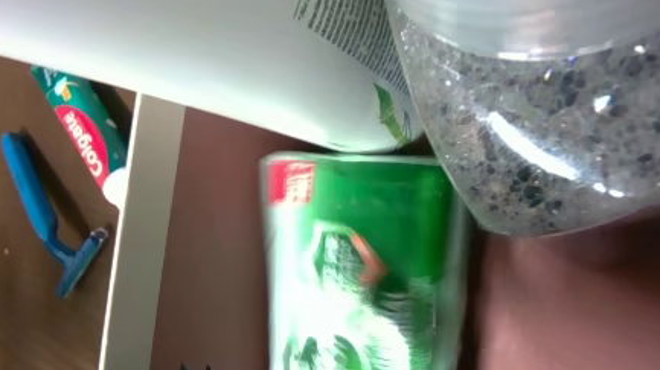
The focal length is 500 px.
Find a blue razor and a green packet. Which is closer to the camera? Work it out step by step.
Blue razor: at (75, 258), depth ≈ 24.7 cm
Green packet: at (366, 218), depth ≈ 13.0 cm
Depths: 13.0 < 24.7
Closer: green packet
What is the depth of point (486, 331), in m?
0.152
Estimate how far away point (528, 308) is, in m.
0.146
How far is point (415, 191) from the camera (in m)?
0.127
